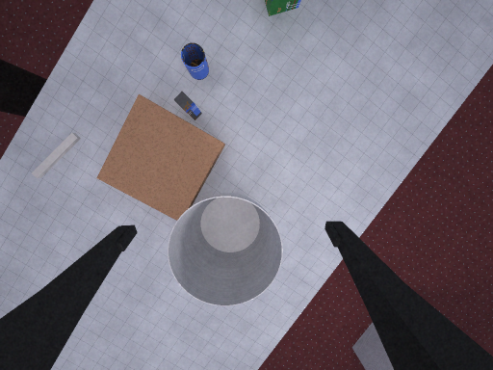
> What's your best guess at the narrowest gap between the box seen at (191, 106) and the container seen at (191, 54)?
roughly 37 millimetres
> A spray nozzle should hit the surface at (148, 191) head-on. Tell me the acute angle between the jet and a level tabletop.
roughly 90 deg
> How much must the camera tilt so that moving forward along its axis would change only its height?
roughly 7 deg
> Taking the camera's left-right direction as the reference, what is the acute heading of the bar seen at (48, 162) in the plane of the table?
roughly 43 deg
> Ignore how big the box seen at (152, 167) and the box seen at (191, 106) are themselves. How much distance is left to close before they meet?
roughly 9 millimetres
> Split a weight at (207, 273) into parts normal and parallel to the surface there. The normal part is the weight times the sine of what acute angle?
roughly 8 deg
